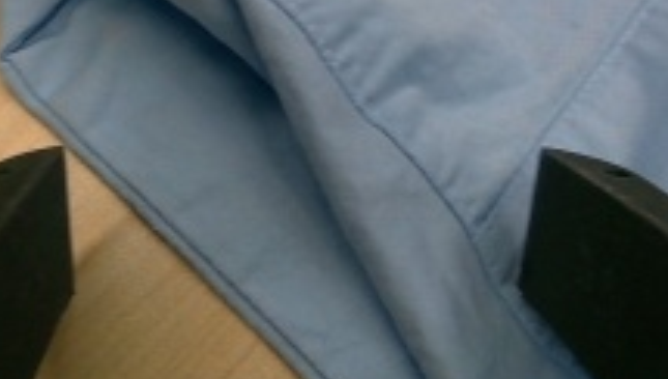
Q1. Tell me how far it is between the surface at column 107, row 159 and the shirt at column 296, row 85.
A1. 1.6 inches

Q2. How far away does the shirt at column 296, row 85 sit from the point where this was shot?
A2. 3.6 inches

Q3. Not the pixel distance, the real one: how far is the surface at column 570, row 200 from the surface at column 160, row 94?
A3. 2.7 inches

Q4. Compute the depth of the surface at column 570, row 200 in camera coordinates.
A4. 3.4 inches

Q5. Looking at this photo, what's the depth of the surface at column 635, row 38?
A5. 4.7 inches

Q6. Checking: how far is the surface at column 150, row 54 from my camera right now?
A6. 4.7 inches

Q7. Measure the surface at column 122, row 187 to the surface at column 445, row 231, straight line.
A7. 2.1 inches

